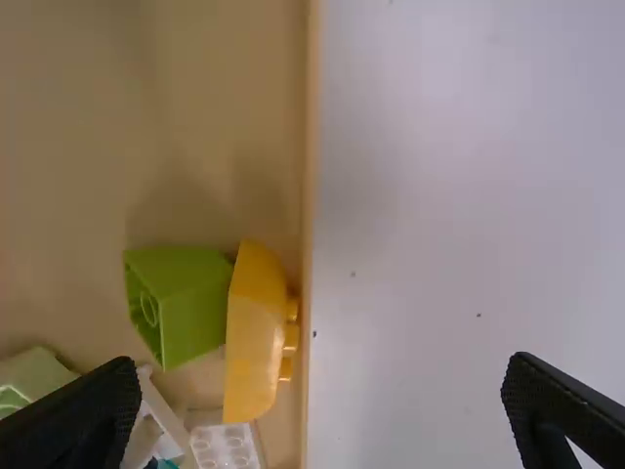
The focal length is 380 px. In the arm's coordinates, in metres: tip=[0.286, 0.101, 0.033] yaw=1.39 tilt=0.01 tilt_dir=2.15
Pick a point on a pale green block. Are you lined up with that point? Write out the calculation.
Pale green block: at (34, 379)
Going straight down, the gripper lands at: (321, 256)
Offset right in the picture: about -0.112 m
Offset up in the picture: about -0.041 m
Picture right, in the arm's axes = (cos(yaw), sin(yaw)) = (cos(1.39), sin(1.39)) = (0.180, 0.984)
Picture up, in the arm's axes = (-sin(yaw), cos(yaw)) = (-0.984, 0.180)
Move = offset right * picture right + offset up * picture up = -0.112 * (0.180, 0.984) + (-0.041) * (-0.984, 0.180) = (0.020, -0.118) m
New position = tip + move = (0.286, 0.101) + (0.020, -0.118) = (0.306, -0.017) m
Length of the move = sqrt(0.020^2 + (-0.118)^2) = 0.120 m
Lined up (within 0.02 m)? 0.120 >= 0.02, so no
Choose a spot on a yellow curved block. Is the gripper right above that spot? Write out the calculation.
Yellow curved block: at (255, 337)
Going straight down, the gripper lands at: (321, 256)
Offset right in the picture: about -0.022 m
Offset up in the picture: about -0.012 m
Picture right, in the arm's axes = (cos(yaw), sin(yaw)) = (cos(1.39), sin(1.39)) = (0.180, 0.984)
Picture up, in the arm's axes = (-sin(yaw), cos(yaw)) = (-0.984, 0.180)
Move = offset right * picture right + offset up * picture up = -0.022 * (0.180, 0.984) + (-0.012) * (-0.984, 0.180) = (0.008, -0.024) m
New position = tip + move = (0.286, 0.101) + (0.008, -0.024) = (0.294, 0.077) m
Length of the move = sqrt(0.008^2 + (-0.024)^2) = 0.025 m
Lined up (within 0.02 m)? 0.025 >= 0.02, so no
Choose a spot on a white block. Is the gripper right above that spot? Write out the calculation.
White block: at (223, 448)
Going straight down, the gripper lands at: (321, 256)
Offset right in the picture: about -0.050 m
Offset up in the picture: about -0.108 m
Picture right, in the arm's axes = (cos(yaw), sin(yaw)) = (cos(1.39), sin(1.39)) = (0.180, 0.984)
Picture up, in the arm's axes = (-sin(yaw), cos(yaw)) = (-0.984, 0.180)
Move = offset right * picture right + offset up * picture up = -0.050 * (0.180, 0.984) + (-0.108) * (-0.984, 0.180) = (0.097, -0.069) m
New position = tip + move = (0.286, 0.101) + (0.097, -0.069) = (0.383, 0.032) m
Length of the move = sqrt(0.097^2 + (-0.069)^2) = 0.119 m
Lined up (within 0.02 m)? 0.119 >= 0.02, so no
